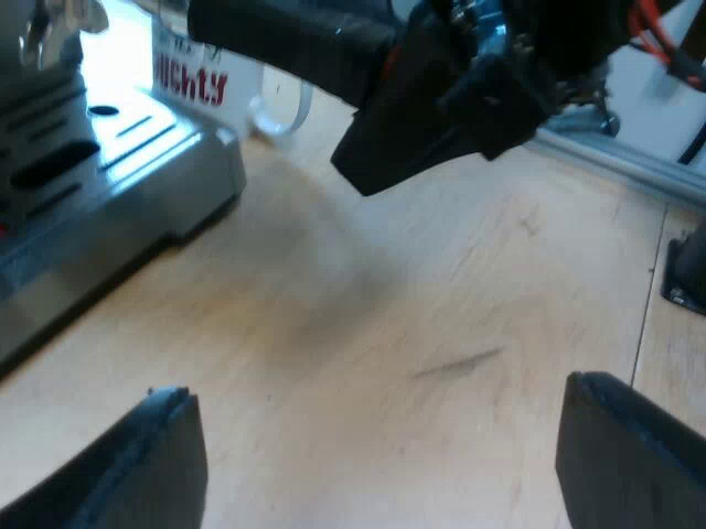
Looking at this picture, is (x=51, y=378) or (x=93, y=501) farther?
(x=51, y=378)

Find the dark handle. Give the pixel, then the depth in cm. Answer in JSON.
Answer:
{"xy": [287, 39], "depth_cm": 23.4}

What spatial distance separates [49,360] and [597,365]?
31.0 cm

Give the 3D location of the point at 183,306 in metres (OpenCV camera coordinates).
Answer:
(-0.101, 0.015, 0.381)

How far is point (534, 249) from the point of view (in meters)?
0.488

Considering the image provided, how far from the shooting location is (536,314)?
0.435 m

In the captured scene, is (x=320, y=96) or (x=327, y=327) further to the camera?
(x=320, y=96)

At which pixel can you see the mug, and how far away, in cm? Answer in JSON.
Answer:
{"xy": [204, 78], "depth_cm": 46.6}

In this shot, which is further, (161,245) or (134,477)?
(161,245)

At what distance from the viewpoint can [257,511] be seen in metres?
0.301

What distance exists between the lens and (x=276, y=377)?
35.7cm

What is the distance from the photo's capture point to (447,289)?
0.437m

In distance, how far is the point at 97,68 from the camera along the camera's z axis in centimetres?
43.9

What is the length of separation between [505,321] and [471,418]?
8.6 cm

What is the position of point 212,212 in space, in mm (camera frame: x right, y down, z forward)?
(-94, -44, 422)

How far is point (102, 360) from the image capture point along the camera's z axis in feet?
1.126

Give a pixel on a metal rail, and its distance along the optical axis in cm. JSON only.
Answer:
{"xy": [618, 154], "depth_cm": 58.4}

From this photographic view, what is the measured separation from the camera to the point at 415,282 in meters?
0.435

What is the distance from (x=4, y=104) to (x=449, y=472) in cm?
32.3

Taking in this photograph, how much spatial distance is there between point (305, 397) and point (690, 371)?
0.248m
